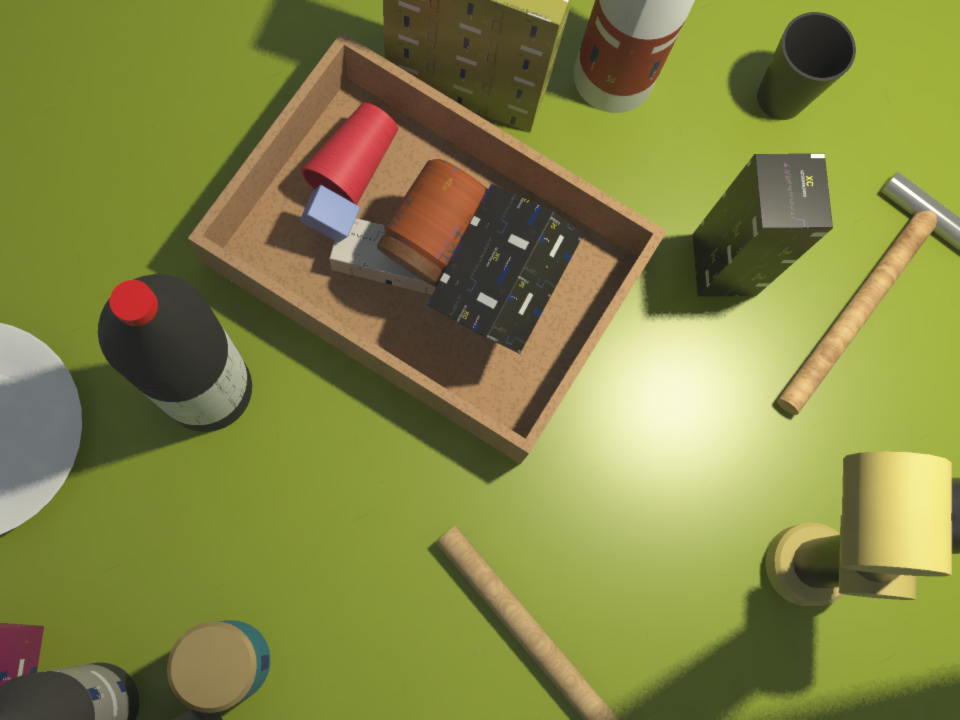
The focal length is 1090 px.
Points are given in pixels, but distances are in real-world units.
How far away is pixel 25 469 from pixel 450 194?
1.582 feet

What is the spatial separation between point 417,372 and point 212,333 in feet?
0.741

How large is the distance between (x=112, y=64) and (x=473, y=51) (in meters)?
0.394

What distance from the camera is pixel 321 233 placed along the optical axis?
1.113 meters

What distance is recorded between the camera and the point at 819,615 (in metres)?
1.064

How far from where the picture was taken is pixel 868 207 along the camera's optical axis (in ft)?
3.826

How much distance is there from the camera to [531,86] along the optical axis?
1.063 meters

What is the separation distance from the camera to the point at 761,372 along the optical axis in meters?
1.116

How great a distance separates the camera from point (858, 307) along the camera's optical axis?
111.3 centimetres

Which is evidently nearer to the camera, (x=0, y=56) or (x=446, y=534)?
(x=446, y=534)

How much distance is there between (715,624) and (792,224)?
0.395 m

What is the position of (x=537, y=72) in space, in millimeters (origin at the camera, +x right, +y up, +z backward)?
(55, 273, -1034)

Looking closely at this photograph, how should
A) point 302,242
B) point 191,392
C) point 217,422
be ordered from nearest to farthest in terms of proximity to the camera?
point 191,392
point 217,422
point 302,242

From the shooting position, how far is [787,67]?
1.080 meters

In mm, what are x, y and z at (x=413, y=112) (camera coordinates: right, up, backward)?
(-69, 258, -1133)

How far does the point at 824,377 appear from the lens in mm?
1100
